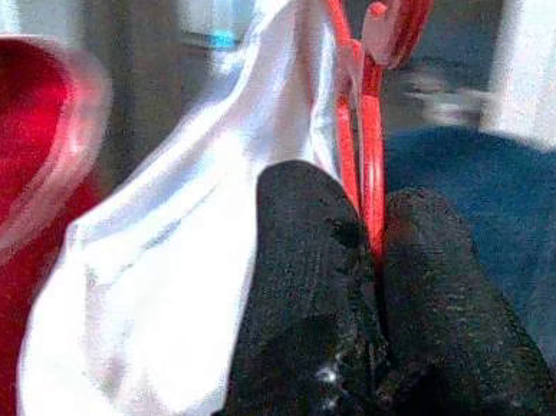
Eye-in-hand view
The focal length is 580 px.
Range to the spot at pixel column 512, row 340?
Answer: Maybe 6.2 centimeters.
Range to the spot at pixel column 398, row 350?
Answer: Maybe 6.5 centimeters.
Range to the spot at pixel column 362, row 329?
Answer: Maybe 6.3 centimeters.
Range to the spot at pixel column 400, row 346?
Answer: Maybe 6.5 centimeters.
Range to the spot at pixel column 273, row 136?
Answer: Maybe 15.6 centimeters.
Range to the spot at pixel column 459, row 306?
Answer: Maybe 6.4 centimeters.
